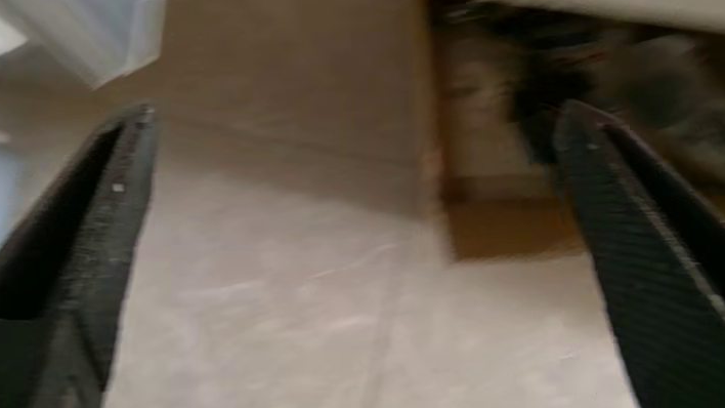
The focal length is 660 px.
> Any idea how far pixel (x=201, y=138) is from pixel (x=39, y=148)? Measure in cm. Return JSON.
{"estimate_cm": 30.5}
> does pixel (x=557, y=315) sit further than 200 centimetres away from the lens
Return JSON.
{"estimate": false}
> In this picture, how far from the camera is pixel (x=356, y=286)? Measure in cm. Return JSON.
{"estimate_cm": 111.2}
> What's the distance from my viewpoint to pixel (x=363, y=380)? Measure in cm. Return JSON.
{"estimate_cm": 109.0}
